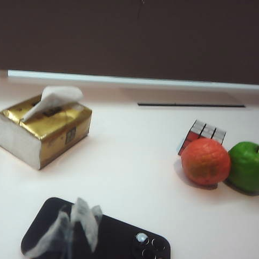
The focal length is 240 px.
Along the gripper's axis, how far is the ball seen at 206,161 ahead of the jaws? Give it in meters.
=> I'd say 0.239 meters.
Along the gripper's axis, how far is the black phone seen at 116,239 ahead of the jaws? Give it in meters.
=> I'd say 0.123 meters.
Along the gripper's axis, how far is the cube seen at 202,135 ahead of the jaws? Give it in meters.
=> I'd say 0.311 meters.
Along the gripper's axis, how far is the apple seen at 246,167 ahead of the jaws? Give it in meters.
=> I'd say 0.246 meters.
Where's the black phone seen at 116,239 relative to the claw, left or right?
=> The black phone seen at 116,239? right.
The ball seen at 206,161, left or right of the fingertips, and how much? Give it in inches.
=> 6.9 inches right to line up with the ball seen at 206,161.
